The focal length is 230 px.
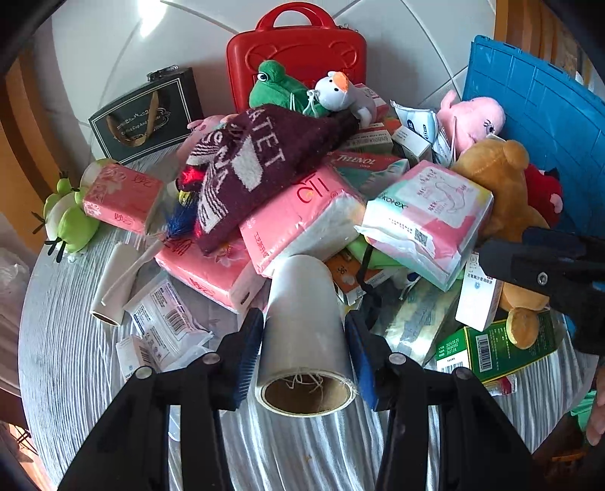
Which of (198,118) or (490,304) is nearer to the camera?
(490,304)

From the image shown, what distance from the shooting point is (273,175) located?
14.8cm

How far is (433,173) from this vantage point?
137 mm

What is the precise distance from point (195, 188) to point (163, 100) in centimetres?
37.1

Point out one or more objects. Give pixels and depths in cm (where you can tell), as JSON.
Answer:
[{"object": "round grey table", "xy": [68, 340]}, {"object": "dark gift bag", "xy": [148, 113], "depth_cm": 37.0}, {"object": "blue crate", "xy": [537, 125]}, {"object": "white film roll", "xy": [304, 332]}, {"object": "red case", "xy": [297, 45]}]

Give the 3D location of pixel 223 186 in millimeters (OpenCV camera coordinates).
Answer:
(-57, -51, 155)

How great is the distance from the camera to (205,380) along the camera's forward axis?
0.064 m

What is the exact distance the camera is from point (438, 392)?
6.1 centimetres

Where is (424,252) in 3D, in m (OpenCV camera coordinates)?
(0.071, -0.003, 0.122)

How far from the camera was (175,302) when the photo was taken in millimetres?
218

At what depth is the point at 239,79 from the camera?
14.00 inches

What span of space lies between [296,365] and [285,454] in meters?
0.143

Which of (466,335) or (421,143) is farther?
(421,143)

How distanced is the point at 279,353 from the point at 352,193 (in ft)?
0.351

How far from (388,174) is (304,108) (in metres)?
0.145

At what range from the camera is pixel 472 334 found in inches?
5.87

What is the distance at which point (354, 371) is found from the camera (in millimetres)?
90

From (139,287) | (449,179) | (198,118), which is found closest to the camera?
(449,179)
